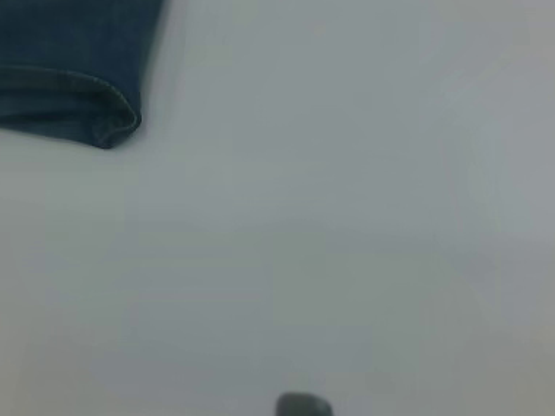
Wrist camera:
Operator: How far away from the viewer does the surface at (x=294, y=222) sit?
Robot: It's 47.2 centimetres away.
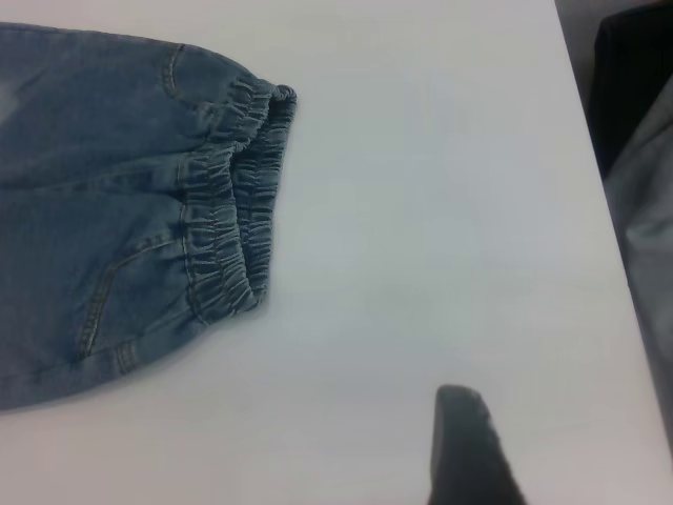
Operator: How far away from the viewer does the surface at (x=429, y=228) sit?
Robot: It's 47.9 centimetres away.
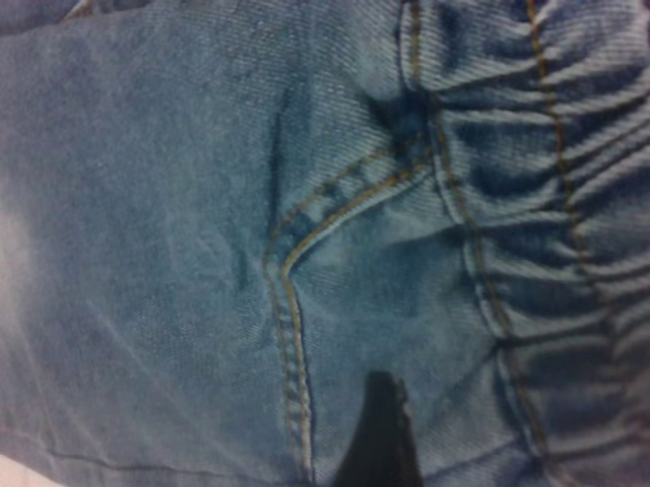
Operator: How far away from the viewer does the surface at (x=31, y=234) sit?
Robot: It's 25.5 centimetres away.
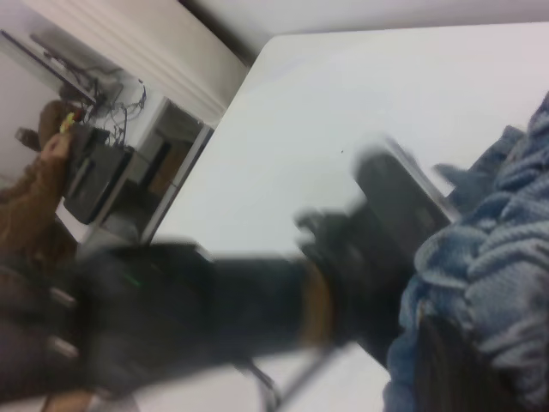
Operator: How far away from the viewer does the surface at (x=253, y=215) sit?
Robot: It's 68.9 centimetres away.
